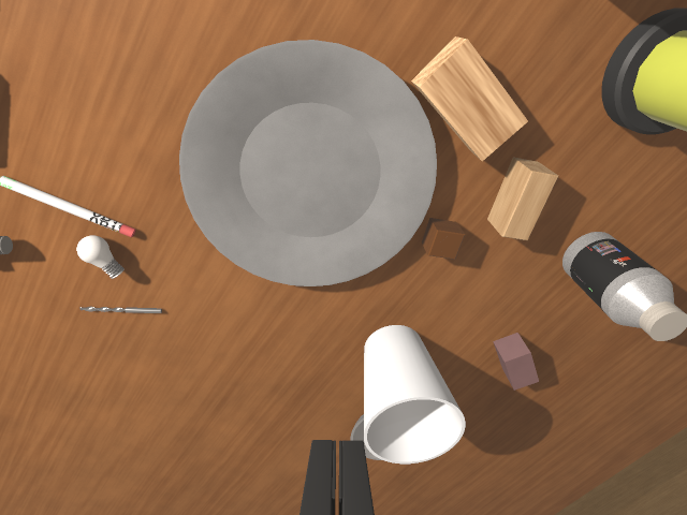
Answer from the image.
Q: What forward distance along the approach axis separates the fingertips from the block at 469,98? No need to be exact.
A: 26 centimetres
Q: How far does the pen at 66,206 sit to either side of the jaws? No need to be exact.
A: 23 centimetres left
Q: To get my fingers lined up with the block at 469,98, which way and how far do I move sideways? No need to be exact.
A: 9 centimetres right
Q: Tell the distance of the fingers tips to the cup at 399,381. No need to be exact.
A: 27 centimetres
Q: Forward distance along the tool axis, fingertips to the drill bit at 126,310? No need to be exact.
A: 25 centimetres
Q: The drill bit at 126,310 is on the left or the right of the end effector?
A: left
